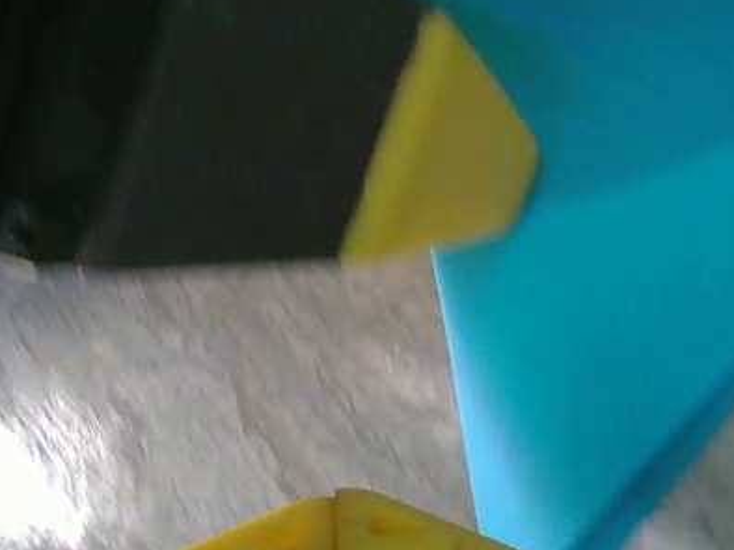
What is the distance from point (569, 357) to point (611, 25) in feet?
0.178

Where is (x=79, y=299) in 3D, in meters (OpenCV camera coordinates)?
(-0.083, 0.007, 0.204)

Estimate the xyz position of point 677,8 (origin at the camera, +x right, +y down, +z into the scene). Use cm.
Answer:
(4.7, -4.1, 11.2)

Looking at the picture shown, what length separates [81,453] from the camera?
0.209 meters

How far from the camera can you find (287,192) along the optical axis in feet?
0.309

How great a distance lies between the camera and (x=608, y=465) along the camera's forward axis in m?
0.120

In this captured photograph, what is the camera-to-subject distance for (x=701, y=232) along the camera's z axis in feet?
0.364

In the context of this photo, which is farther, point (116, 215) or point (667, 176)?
point (667, 176)

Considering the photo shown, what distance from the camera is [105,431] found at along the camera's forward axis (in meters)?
0.201

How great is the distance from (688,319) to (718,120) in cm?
3.0

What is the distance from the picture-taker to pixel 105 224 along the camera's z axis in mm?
91

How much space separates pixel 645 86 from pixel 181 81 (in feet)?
0.235

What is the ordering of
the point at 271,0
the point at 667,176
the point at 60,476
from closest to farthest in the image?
the point at 271,0 → the point at 667,176 → the point at 60,476

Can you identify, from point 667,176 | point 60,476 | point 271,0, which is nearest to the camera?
point 271,0

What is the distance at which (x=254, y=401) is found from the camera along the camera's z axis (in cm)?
16.8

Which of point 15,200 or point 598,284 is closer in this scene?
point 15,200

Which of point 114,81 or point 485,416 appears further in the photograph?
point 485,416

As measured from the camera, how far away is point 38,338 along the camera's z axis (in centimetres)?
21.8

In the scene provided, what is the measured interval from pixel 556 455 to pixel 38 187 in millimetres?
92

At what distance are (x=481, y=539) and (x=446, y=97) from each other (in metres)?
0.055

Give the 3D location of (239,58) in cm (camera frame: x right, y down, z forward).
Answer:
(-1.6, -2.7, 8.9)

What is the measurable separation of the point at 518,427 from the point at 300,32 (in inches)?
3.03

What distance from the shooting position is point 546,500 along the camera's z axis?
0.125 metres
